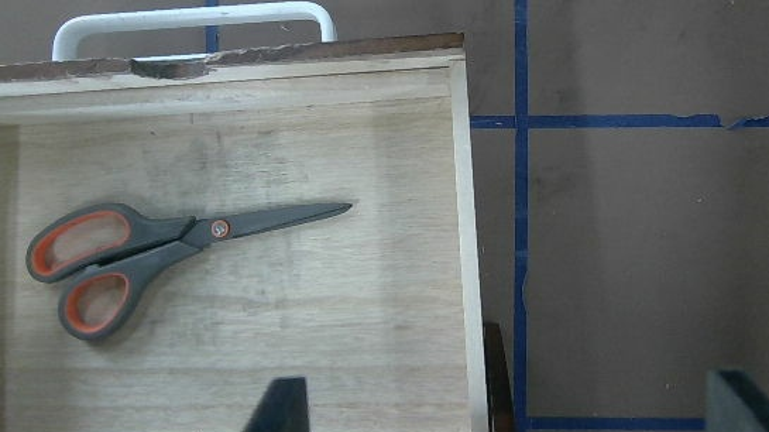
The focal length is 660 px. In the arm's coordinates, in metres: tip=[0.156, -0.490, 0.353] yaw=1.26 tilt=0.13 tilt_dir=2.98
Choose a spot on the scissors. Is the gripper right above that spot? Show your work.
Scissors: pixel (114, 249)
Where the gripper would land: (484, 236)
Offset right in the image ≈ -0.222 m
Offset up in the image ≈ 0.011 m
Image right, in the arm's axes = (cos(yaw), sin(yaw)) = (cos(1.26), sin(1.26)) = (0.306, 0.952)
Image up, in the arm's axes = (-sin(yaw), cos(yaw)) = (-0.952, 0.306)
Move = offset right * image right + offset up * image up = -0.222 * (0.306, 0.952) + 0.011 * (-0.952, 0.306) = (-0.078, -0.208) m
Goal = tip + move = (0.156, -0.490) + (-0.078, -0.208) = (0.078, -0.698) m
Length of the move = sqrt((-0.078)^2 + (-0.208)^2) = 0.222 m
Lined up (within 0.02 m)? 0.222 >= 0.02, so no
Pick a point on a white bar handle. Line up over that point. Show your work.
White bar handle: pixel (76, 30)
Where the gripper would land: (484, 236)
Offset right in the image ≈ -0.235 m
Offset up in the image ≈ 0.140 m
Image right, in the arm's axes = (cos(yaw), sin(yaw)) = (cos(1.26), sin(1.26)) = (0.306, 0.952)
Image up, in the arm's axes = (-sin(yaw), cos(yaw)) = (-0.952, 0.306)
Move = offset right * image right + offset up * image up = -0.235 * (0.306, 0.952) + 0.140 * (-0.952, 0.306) = (-0.205, -0.181) m
Goal = tip + move = (0.156, -0.490) + (-0.205, -0.181) = (-0.049, -0.671) m
Length of the move = sqrt((-0.205)^2 + (-0.181)^2) = 0.273 m
Lined up already (within 0.02 m)? 0.273 >= 0.02, so no
